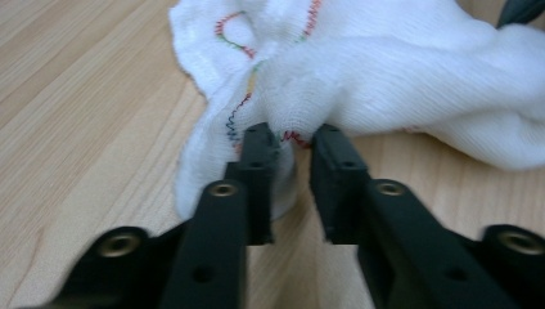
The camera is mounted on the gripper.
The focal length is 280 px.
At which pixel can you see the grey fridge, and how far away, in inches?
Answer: I can't spot any grey fridge.
Distance of pixel (528,184) from the lens? [inches]
Answer: roughly 4.8 inches
How far away from the viewer does pixel (332,104) sit? [inches]
Answer: roughly 3.6 inches
